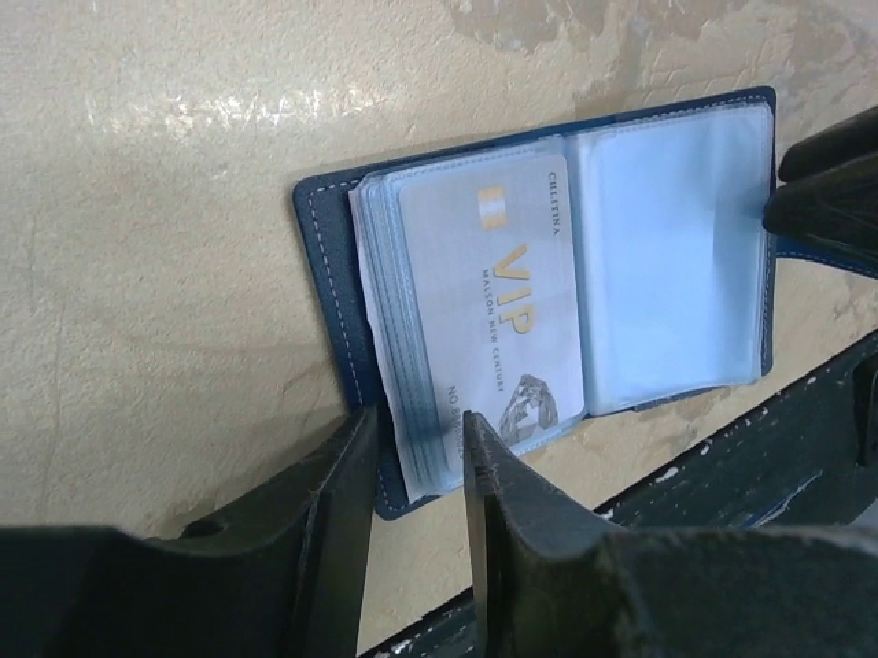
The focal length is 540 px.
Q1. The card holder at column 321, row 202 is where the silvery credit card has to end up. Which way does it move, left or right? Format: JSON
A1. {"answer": "left"}

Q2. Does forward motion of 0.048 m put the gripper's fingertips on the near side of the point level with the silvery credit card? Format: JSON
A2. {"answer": false}

